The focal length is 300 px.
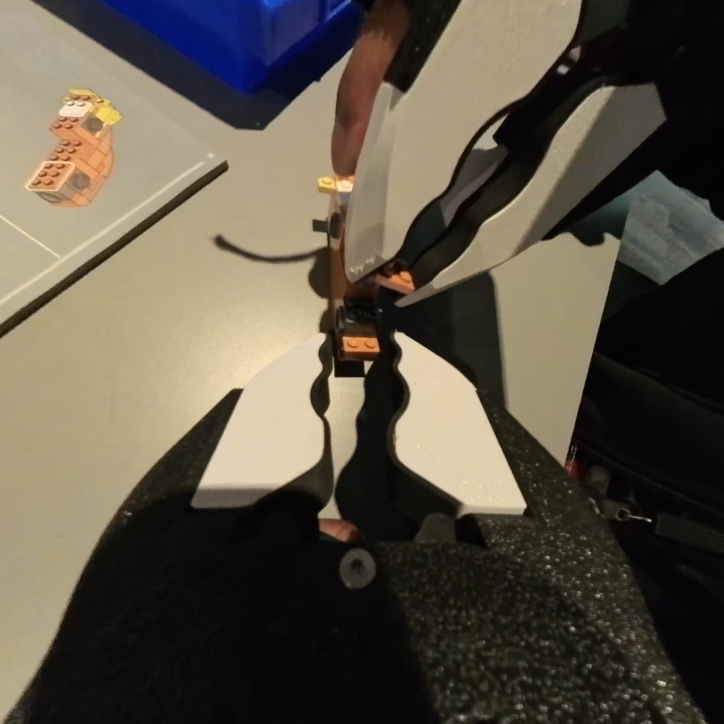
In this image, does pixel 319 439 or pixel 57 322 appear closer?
pixel 319 439

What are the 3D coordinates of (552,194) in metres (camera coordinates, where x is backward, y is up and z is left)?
(-0.095, 0.052, -0.059)

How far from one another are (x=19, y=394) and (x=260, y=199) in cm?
13.7

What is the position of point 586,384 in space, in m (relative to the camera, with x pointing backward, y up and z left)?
(-0.207, -0.015, -0.153)

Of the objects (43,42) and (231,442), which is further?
(43,42)

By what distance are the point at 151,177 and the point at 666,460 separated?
288 mm

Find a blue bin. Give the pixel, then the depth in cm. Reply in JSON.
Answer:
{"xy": [235, 39], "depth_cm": 15.7}

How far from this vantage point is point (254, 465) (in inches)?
2.75

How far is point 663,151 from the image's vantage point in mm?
92

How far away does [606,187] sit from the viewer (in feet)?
0.316

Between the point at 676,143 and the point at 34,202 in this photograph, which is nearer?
the point at 676,143

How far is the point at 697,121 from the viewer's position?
0.288 feet

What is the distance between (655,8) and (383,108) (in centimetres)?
6.9

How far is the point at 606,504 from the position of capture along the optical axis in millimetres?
156

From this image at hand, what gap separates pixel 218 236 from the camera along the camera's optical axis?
0.156m

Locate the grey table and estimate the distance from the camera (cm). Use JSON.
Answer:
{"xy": [157, 352], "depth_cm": 13.2}

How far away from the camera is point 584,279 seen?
0.734ft

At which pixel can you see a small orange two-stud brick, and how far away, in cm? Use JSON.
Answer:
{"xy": [360, 348], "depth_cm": 13.3}

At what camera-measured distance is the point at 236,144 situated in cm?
17.4

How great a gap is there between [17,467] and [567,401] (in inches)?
10.34
